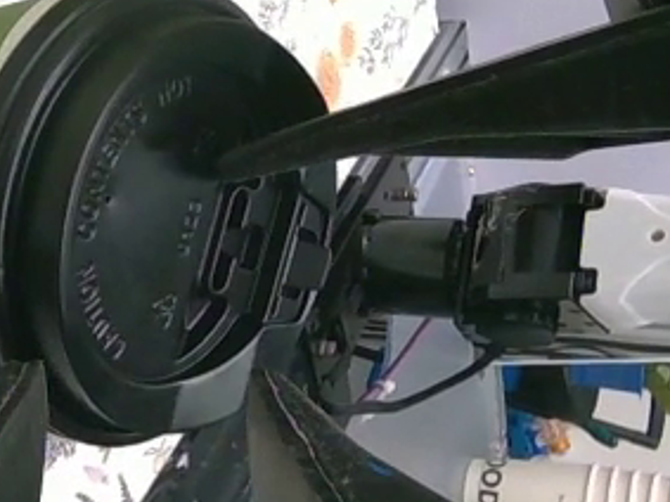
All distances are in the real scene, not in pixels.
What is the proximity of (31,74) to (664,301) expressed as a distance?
423 mm

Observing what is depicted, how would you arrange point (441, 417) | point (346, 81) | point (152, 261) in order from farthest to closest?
point (441, 417) > point (346, 81) > point (152, 261)

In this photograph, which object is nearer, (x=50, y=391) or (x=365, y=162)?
(x=50, y=391)

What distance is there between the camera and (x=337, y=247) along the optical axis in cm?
57.1

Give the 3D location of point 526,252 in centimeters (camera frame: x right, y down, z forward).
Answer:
(10.2, 0.1, 53.4)

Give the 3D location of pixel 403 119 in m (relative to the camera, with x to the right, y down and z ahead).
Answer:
(0.010, -0.021, 0.152)

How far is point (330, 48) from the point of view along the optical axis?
551mm

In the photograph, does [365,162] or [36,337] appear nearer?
[36,337]

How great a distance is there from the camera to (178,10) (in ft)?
0.527

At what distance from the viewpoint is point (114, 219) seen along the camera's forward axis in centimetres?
14.9

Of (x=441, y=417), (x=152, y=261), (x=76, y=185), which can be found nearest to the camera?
(x=76, y=185)

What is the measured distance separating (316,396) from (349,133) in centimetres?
40.8

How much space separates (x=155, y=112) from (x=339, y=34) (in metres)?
0.428

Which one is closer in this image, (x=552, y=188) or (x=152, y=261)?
(x=152, y=261)

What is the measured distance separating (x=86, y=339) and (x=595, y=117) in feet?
0.277

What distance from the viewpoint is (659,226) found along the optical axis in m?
0.505

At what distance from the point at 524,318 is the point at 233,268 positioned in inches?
14.99

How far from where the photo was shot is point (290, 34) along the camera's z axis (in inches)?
19.66

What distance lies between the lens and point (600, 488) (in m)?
0.880

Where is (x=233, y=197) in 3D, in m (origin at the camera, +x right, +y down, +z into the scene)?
(-0.019, -0.010, 0.177)

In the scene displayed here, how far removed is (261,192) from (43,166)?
50 mm

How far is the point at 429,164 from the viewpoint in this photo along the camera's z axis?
75.0 centimetres

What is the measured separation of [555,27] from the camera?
794 mm
